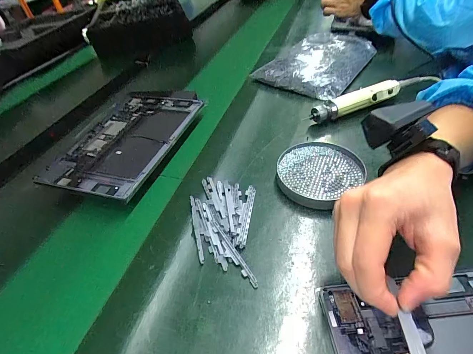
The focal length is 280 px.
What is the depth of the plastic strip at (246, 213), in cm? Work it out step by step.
Edges: (251, 185), (239, 248)
True size parallel to the image plane: about 7.9 cm
Apparent size = sqrt((251 - 239)^2 + (248 - 185)^2) = 64 px
Depth = focal length * true size / apparent size = 280 * 7.9 / 64 = 34.6 cm
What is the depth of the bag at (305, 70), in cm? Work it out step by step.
Edges: (250, 76), (376, 49)
True size parallel to the image plane: about 29.5 cm
Apparent size = sqrt((376 - 250)^2 + (76 - 49)^2) = 129 px
Depth = focal length * true size / apparent size = 280 * 29.5 / 129 = 64.0 cm
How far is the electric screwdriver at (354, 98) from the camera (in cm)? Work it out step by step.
Edges: (309, 118), (400, 84)
True size parallel to the image plane: about 17.3 cm
Apparent size = sqrt((400 - 309)^2 + (118 - 84)^2) = 97 px
Depth = focal length * true size / apparent size = 280 * 17.3 / 97 = 49.9 cm
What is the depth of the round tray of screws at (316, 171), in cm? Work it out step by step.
Edges: (275, 176), (367, 177)
True size parallel to the image plane: about 12.7 cm
Apparent size = sqrt((367 - 275)^2 + (177 - 176)^2) = 92 px
Depth = focal length * true size / apparent size = 280 * 12.7 / 92 = 38.7 cm
